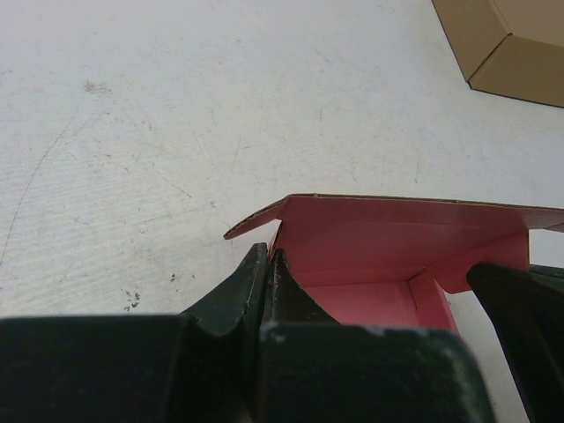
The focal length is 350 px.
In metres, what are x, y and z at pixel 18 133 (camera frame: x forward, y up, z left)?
(0.233, 0.056, 0.179)

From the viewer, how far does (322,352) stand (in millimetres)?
31

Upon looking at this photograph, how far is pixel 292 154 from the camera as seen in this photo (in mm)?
280

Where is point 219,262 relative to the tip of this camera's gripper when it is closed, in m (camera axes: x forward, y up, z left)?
(0.074, -0.013, 0.034)

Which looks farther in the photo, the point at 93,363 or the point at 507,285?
the point at 507,285

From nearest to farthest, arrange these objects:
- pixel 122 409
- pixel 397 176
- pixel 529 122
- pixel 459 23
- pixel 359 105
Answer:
pixel 122 409 < pixel 397 176 < pixel 359 105 < pixel 529 122 < pixel 459 23

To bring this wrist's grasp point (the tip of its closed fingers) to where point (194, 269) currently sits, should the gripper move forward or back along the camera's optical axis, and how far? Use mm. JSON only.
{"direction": "forward", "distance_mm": 68}

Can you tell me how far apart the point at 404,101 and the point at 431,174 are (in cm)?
8.8

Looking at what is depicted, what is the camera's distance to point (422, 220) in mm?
142

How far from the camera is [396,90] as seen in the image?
1.156 feet

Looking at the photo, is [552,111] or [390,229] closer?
[390,229]

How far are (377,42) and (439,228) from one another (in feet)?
1.022

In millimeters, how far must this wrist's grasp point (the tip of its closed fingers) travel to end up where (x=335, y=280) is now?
83

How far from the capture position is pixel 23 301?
187 millimetres

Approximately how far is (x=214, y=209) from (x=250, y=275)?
14.1 centimetres

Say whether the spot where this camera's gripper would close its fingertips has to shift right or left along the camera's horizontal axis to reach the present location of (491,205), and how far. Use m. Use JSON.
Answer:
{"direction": "right", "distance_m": 0.086}

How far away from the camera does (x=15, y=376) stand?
0.030m

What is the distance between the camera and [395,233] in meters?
0.154

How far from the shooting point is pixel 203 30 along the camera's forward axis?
32.9cm

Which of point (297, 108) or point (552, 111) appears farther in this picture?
point (552, 111)

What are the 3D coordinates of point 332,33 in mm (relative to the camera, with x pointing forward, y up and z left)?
(376, 199, -57)

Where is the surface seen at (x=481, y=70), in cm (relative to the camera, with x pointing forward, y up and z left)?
(37.0, 15.7, -21.8)

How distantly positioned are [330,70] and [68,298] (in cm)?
29.5

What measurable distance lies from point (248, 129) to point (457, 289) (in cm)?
19.0

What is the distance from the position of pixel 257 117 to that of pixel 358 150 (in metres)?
0.090

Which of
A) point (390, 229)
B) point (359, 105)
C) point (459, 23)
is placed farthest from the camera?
point (459, 23)

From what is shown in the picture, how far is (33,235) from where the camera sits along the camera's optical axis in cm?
20.4
